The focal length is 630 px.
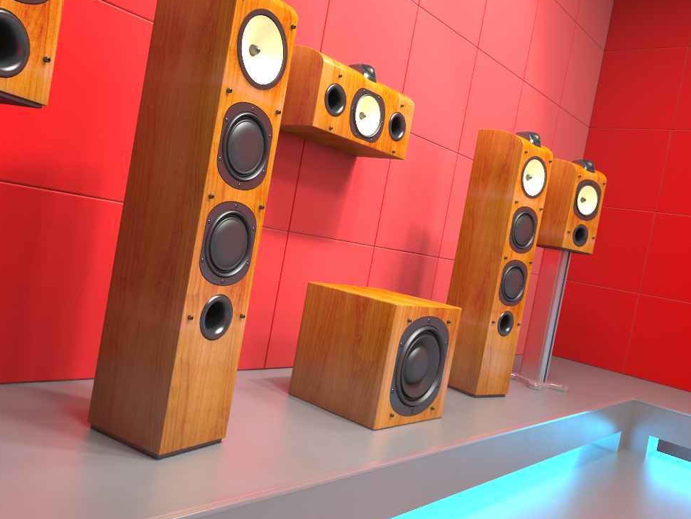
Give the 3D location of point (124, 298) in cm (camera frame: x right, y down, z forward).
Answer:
(-48, 8, 136)

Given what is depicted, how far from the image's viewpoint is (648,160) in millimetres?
3839

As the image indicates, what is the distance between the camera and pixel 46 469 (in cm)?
115

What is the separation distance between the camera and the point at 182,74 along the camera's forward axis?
131cm

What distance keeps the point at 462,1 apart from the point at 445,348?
1.67 meters

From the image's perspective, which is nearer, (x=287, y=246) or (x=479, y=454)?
(x=479, y=454)

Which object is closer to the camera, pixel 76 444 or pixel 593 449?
pixel 76 444

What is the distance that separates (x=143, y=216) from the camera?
1.34m

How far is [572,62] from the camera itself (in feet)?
12.3

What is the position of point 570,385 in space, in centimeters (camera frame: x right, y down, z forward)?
(110, 62, 306)

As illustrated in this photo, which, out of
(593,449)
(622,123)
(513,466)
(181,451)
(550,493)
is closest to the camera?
(181,451)

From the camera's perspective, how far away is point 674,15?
151 inches

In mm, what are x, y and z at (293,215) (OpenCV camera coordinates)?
(-185, -156, 2237)

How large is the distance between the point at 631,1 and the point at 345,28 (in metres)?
2.62

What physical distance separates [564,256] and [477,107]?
823 mm

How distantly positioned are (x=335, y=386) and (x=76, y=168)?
930 millimetres

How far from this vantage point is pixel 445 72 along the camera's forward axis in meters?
2.79

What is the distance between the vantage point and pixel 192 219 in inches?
50.0

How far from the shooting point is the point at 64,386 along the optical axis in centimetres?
165

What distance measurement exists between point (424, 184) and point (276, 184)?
2.91ft

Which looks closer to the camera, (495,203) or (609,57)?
(495,203)

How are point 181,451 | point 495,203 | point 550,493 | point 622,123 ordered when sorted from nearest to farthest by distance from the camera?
point 181,451
point 550,493
point 495,203
point 622,123

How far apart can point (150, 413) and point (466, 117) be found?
7.16 feet
